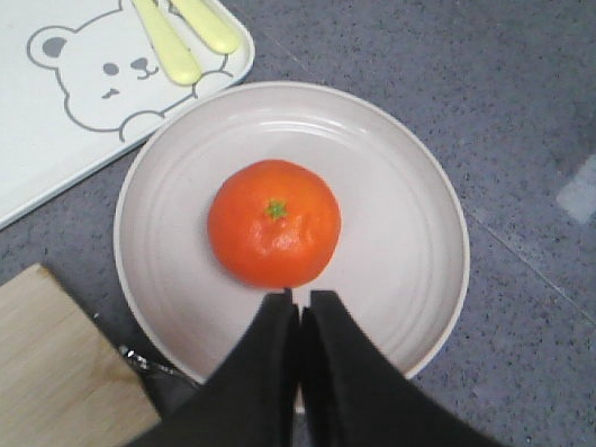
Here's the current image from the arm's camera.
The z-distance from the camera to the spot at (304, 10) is 0.408 metres.
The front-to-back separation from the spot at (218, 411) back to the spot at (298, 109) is 0.279 metres.
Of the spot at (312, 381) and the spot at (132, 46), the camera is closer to the spot at (312, 381).
